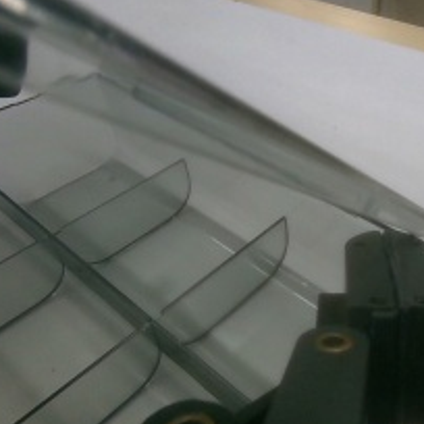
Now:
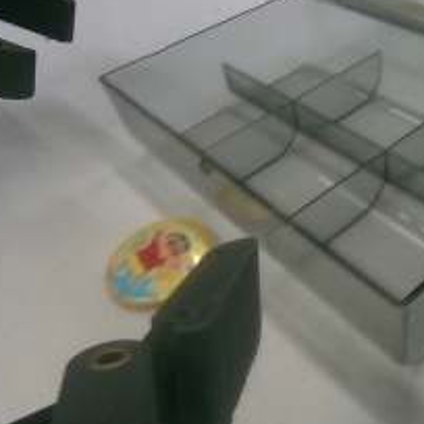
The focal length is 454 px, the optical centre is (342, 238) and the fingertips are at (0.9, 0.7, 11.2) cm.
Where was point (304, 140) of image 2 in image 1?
[74, 280]
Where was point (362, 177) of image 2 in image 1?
[137, 342]
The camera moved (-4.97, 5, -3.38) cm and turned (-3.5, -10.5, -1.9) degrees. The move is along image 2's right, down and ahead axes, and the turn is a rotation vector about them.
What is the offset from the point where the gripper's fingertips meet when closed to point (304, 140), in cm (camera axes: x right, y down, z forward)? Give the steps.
In image 1: (74, 280)
Lens distortion: small
With the camera's turn undone = (74, 280) rotated by (3.5, 10.5, 1.9) degrees = (176, 243)
Parallax in x = 176 − 304 = -128 px
Pixels from centre = 176 − 342 = -166 px
Depth = (focal length × move right − pixels from centre × move ahead) / parallax = (454 × (-4.97) − (-166) × (-3.38)) / (-128) = (-2256.38 − 561.08) / (-128) = -2817.46 / (-128) = 22.0 cm
Right of the camera = (x − centre x) × depth / focal length = (304 − 342) × 22.0 / 454 = -1.8 cm
Down from the camera = (y − centre y) × depth / focal length = (140 − 238) × 22.0 / 454 = -4.7 cm
Offset = (right, down, depth) − fingertips = (-1.8, -4.7, 22.0) − (0.9, 0.7, 11.2) = (-2.7, -5.4, 10.8) cm
Between the fingers? no
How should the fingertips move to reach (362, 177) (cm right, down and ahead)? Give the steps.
In image 1: (137, 342)
Lens distortion: small
With the camera's turn undone = (137, 342) rotated by (3.5, 10.5, 1.9) degrees = (230, 303)
Parallax in x = 230 − 362 = -132 px
Pixels from centre = 230 − 342 = -112 px
Depth = (focal length × move right − pixels from centre × move ahead) / parallax = (454 × (-4.97) − (-112) × (-3.38)) / (-132) = (-2256.38 − 378.56) / (-132) = -2634.94 / (-132) = 20.0 cm
Right of the camera = (x − centre x) × depth / focal length = (362 − 342) × 20.0 / 454 = 0.9 cm
Down from the camera = (y − centre y) × depth / focal length = (177 − 238) × 20.0 / 454 = -2.7 cm
Offset = (right, down, depth) − fingertips = (0.9, -2.7, 20.0) − (0.9, 0.7, 11.2) = (0.0, -3.4, 8.8) cm
Between the fingers? no
